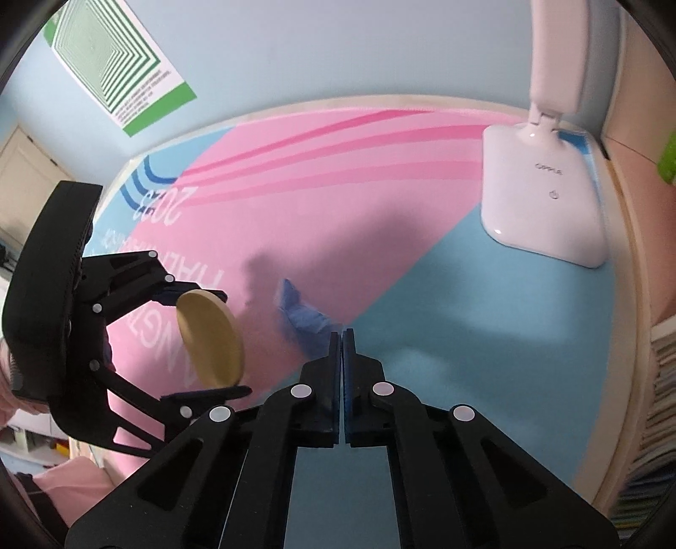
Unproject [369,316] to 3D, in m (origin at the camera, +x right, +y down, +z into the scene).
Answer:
(0.019, 0.028, 0.173)

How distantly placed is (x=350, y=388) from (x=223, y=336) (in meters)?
0.12

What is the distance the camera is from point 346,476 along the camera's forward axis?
0.13m

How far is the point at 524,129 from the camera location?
0.17m

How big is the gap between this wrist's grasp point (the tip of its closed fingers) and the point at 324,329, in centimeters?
5.1

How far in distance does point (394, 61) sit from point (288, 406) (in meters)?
0.36

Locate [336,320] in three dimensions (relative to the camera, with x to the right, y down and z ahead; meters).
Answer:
(-0.003, 0.032, 0.179)

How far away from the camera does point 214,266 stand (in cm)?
24.2

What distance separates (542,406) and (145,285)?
0.29m

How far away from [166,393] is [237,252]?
0.17 m

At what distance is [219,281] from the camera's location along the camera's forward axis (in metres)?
0.23

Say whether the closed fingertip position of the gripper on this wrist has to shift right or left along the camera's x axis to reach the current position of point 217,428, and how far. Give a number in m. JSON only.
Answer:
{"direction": "left", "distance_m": 0.037}

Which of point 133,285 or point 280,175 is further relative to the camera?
point 280,175

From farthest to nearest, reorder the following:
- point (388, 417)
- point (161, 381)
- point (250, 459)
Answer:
point (161, 381) > point (388, 417) > point (250, 459)

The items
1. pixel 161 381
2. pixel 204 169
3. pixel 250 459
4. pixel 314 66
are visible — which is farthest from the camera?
pixel 204 169

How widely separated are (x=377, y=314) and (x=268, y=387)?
9.6cm

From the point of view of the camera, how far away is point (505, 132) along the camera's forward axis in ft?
0.61

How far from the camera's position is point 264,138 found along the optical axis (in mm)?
320

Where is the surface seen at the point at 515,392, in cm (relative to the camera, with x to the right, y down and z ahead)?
(10.7, 7.2, 12.1)

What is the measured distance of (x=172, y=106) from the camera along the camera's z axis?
16.51 inches

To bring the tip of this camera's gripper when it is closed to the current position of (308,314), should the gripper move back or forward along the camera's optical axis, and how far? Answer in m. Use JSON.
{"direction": "forward", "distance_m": 0.057}

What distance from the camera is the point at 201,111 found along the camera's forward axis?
0.42 metres

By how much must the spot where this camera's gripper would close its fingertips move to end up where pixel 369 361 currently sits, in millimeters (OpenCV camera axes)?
(10, -3, -31)

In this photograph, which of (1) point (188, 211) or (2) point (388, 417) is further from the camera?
(1) point (188, 211)

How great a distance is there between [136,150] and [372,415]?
42.13 inches

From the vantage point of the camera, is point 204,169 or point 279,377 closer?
point 279,377

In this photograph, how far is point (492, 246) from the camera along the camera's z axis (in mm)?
164
